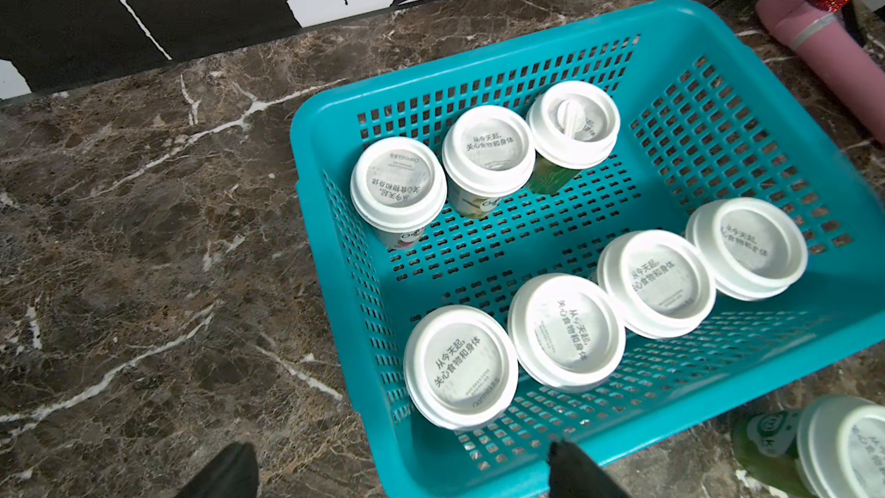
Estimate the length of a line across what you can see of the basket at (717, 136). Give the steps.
True size ≈ 26.3 cm
Opposite edges: (509, 41), (676, 432)
Size in pixels = sqrt((676 - 509)^2 + (432 - 41)^2) = 425 px
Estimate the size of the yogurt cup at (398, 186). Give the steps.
True size ≈ 7.2 cm
Opposite edges: (367, 147), (428, 223)
Size in pixels = sqrt((428 - 367)^2 + (223 - 147)^2) = 97 px
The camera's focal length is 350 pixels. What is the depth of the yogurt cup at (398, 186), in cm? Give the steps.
Distance = focal length * true size / size in pixels = 350 * 7.2 / 97 = 26.0 cm
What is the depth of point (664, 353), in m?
0.245
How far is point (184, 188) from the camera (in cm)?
34.8
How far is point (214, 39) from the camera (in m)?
0.427
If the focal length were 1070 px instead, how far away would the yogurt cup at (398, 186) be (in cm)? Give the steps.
Distance = focal length * true size / size in pixels = 1070 * 7.2 / 97 = 79.4 cm
